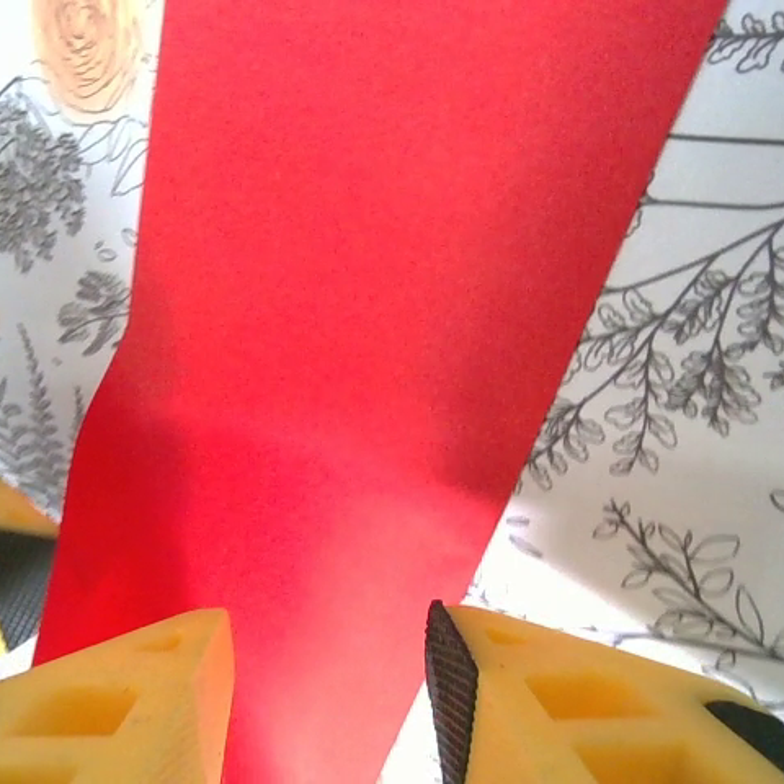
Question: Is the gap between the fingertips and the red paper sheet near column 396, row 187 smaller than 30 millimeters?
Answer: no

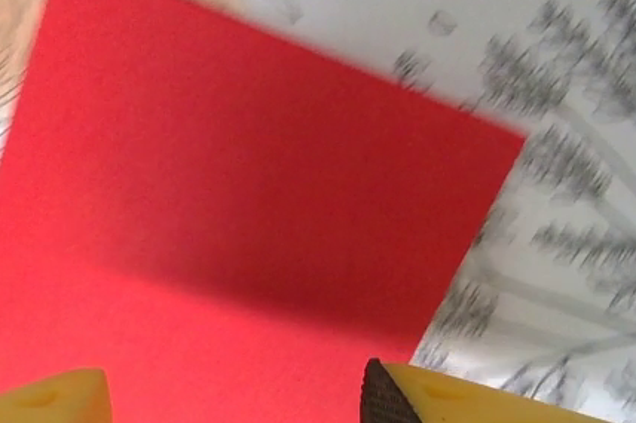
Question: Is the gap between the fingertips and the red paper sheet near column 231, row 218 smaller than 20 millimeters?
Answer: no

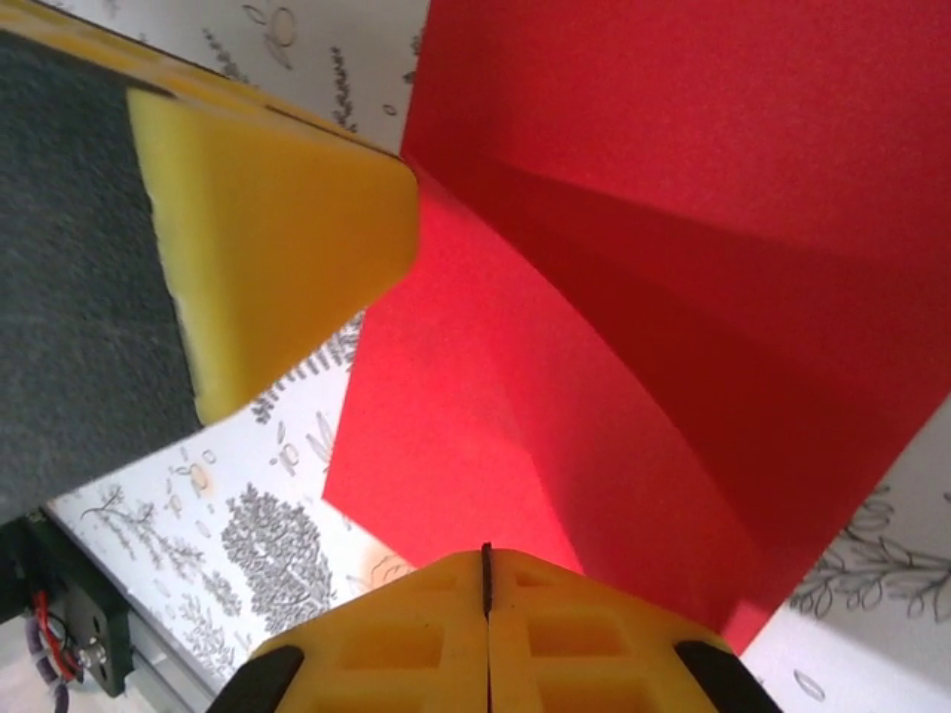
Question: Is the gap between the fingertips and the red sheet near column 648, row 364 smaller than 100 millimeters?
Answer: yes

